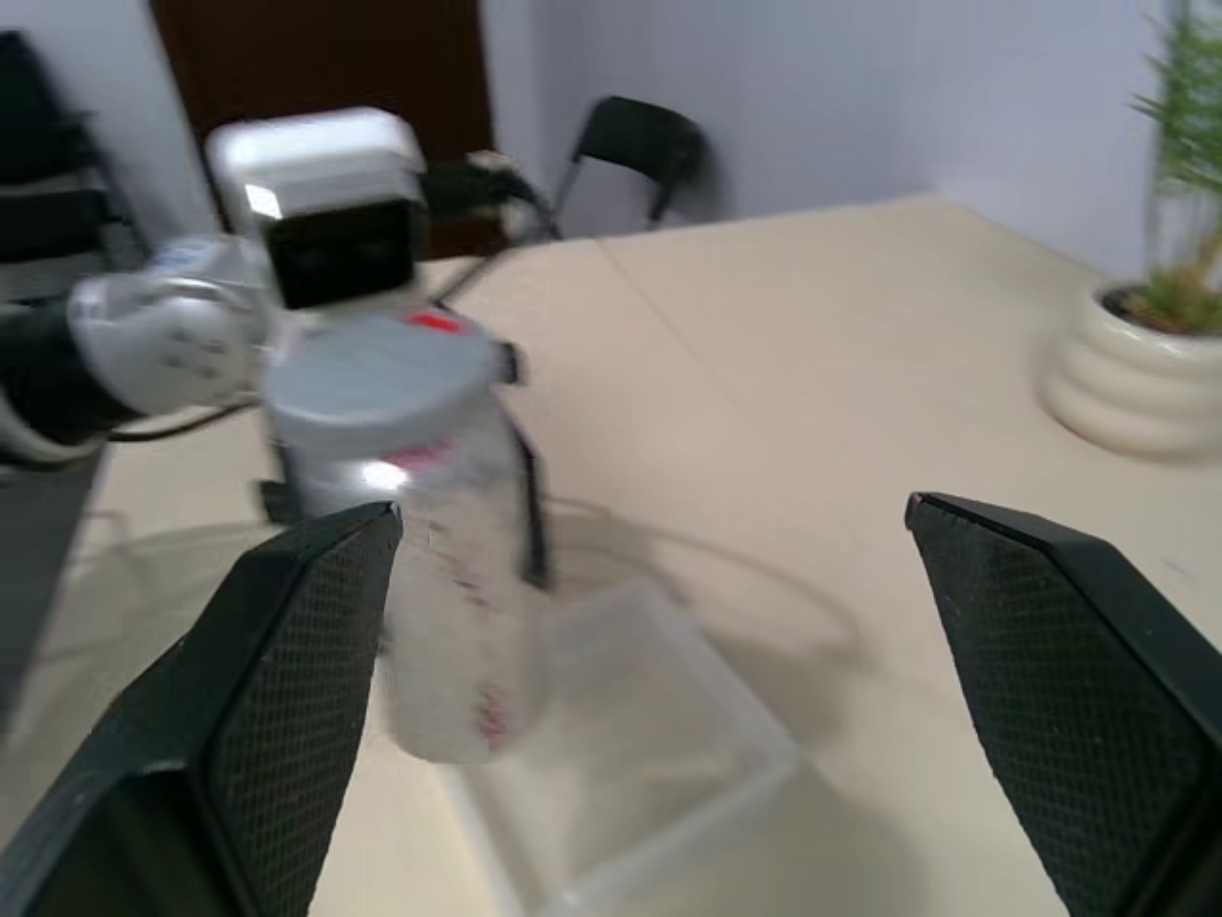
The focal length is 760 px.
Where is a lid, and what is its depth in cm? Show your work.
Pixel: (384, 383)
Opposite edges: (266, 408), (496, 359)
Size in the image = √((496 − 266)² + (408 − 359)²) = 235 px
Physical size ≈ 4.9 cm
Distance = focal length × physical size ÷ size in the image = 760 × 4.9 ÷ 235 = 15.8 cm
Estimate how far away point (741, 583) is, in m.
0.36
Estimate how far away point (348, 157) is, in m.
0.20
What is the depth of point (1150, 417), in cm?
42.5
